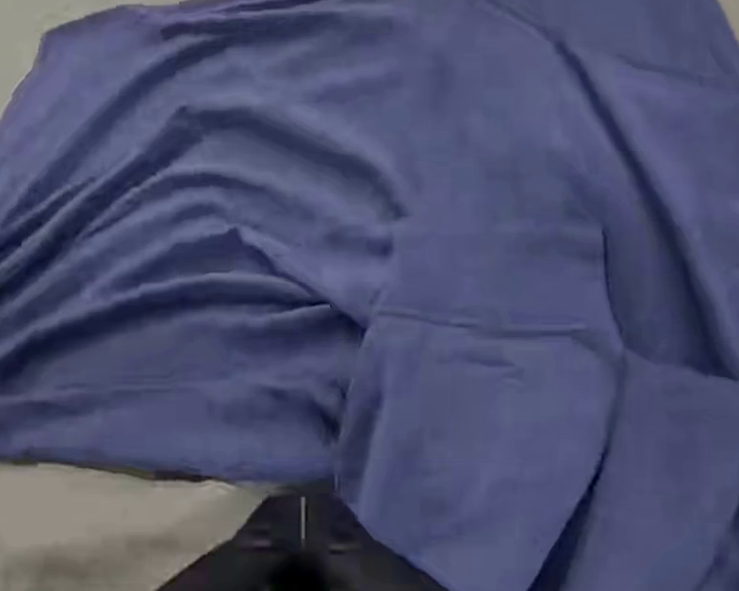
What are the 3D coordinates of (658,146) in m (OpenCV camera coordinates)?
(0.136, -0.067, 0.222)

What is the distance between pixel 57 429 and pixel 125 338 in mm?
61

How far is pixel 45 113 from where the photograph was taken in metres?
0.365

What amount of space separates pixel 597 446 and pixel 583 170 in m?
0.120

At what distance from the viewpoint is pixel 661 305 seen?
0.665 feet

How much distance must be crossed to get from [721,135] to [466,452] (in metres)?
0.195

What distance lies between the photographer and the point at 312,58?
12.02 inches

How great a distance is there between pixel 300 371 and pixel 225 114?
0.166 meters

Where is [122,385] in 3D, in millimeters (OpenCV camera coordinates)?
(-120, 45, 241)

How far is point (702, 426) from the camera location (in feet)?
0.592

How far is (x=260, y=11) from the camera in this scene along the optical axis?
1.060ft

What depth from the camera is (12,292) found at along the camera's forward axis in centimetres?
29.1

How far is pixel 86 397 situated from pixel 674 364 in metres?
0.268

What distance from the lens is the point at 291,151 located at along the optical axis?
0.917 ft

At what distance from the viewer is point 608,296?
0.209 m

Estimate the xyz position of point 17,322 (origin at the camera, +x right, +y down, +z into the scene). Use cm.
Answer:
(-21.1, 1.8, 27.6)

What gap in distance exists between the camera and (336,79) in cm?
29.3

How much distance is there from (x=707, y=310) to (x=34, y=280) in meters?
0.359
